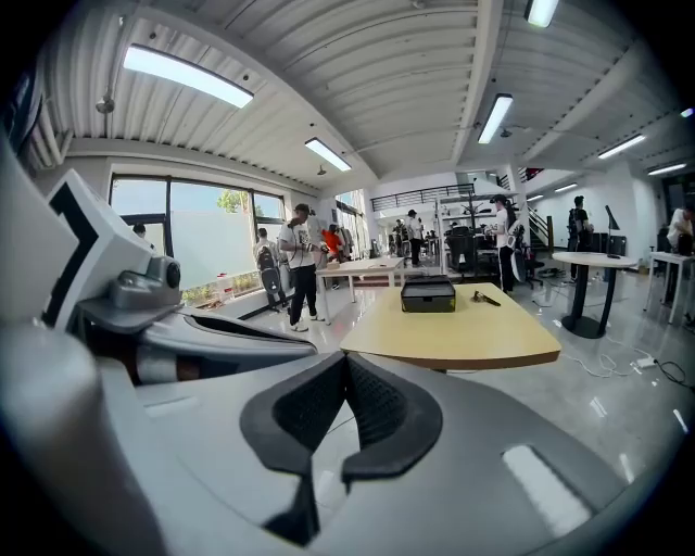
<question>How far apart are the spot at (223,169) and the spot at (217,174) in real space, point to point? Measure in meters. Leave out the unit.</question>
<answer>0.60</answer>
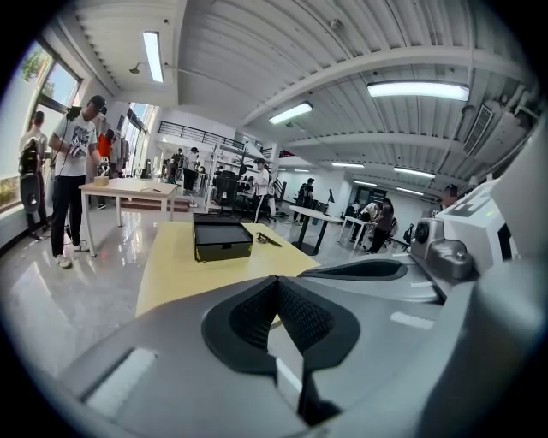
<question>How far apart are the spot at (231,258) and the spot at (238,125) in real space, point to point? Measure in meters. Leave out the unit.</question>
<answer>20.34</answer>
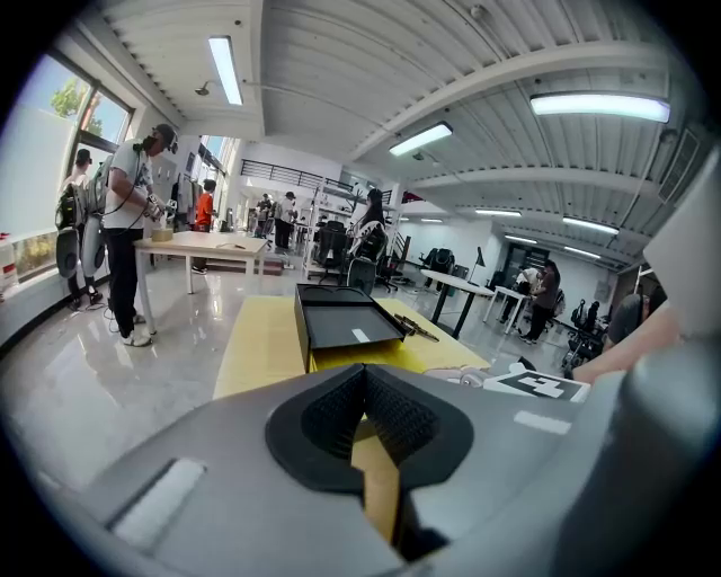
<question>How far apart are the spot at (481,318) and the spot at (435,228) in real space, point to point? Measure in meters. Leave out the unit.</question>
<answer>15.36</answer>
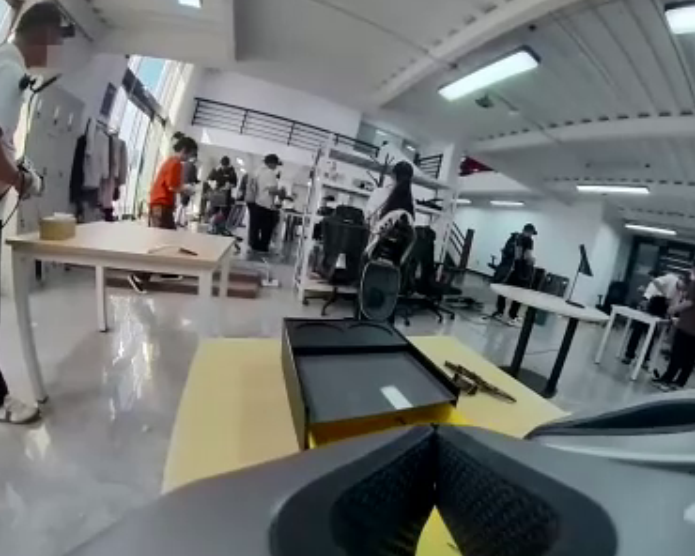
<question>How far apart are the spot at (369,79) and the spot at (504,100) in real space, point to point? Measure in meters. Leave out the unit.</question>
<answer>8.21</answer>
